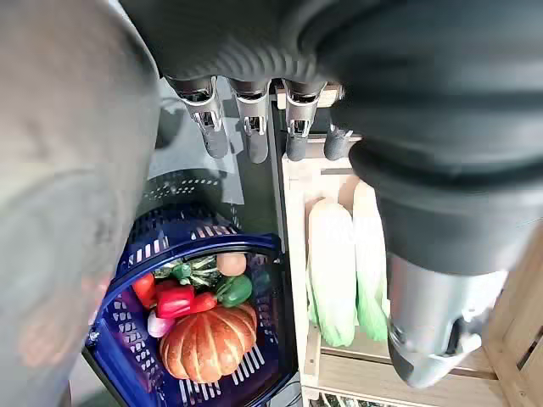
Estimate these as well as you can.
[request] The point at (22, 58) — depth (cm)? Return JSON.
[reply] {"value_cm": 5.5}
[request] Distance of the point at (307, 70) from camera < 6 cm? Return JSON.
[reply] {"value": false}
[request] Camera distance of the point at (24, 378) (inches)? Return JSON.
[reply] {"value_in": 2.7}
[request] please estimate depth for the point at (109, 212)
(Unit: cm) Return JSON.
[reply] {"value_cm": 8.1}
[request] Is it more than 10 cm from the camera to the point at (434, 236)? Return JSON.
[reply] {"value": false}
